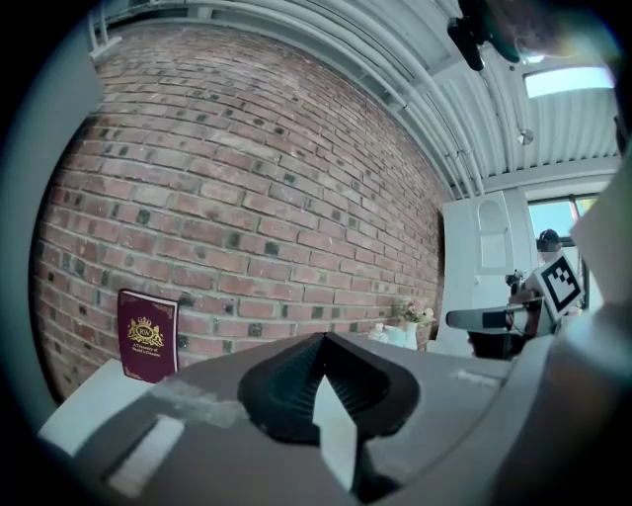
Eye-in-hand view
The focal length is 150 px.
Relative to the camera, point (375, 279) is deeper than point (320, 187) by 5 inches.
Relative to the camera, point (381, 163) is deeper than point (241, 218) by 13 inches.
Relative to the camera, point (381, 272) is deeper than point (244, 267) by 11 inches.
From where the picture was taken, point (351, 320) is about 21 inches away.
